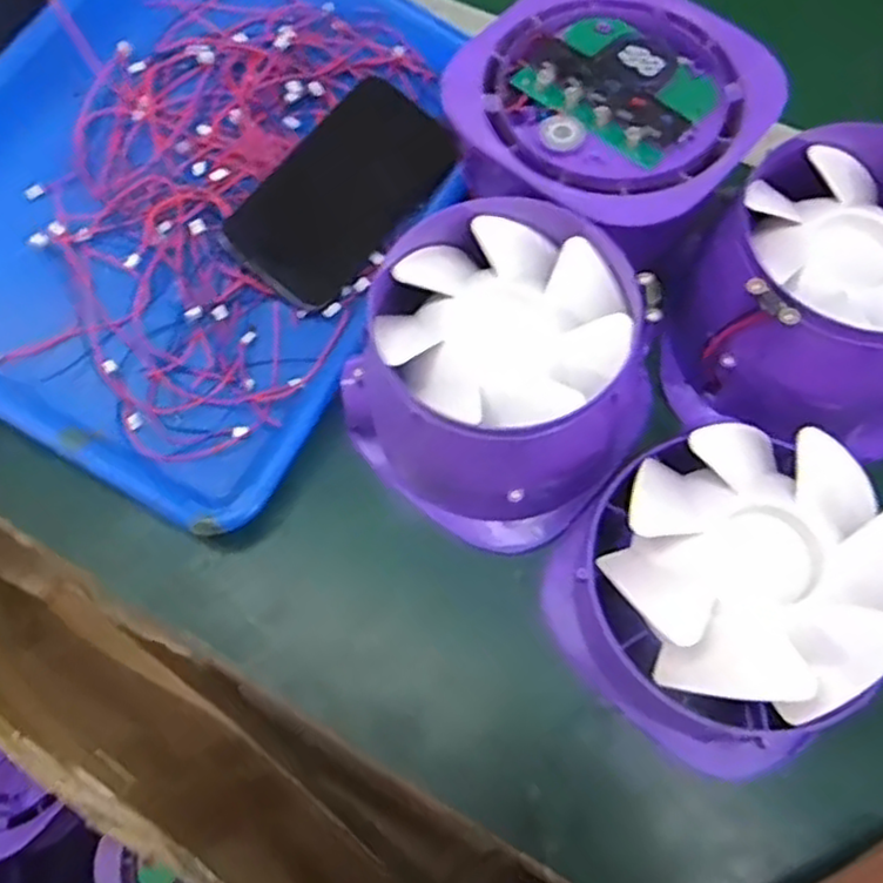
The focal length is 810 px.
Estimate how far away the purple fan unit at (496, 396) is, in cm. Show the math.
Edges: (496, 197), (496, 551)
Actual size: about 16.7 cm
Size in the image = 551 - 197 = 354 px
Distance from the camera = focal length * actual size / size in the image = 810 * 16.7 / 354 = 38.2 cm
